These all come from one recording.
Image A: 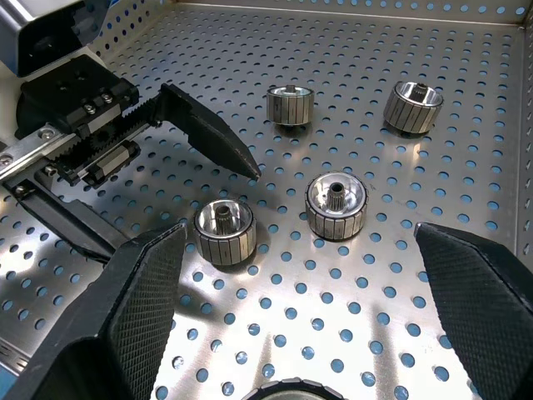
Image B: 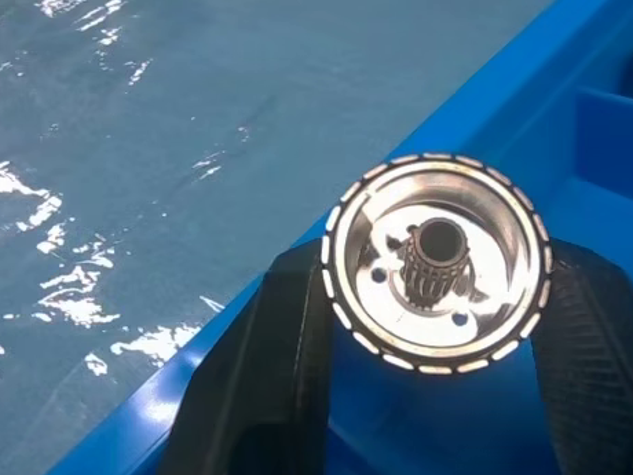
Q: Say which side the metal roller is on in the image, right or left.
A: right
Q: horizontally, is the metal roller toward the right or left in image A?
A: right
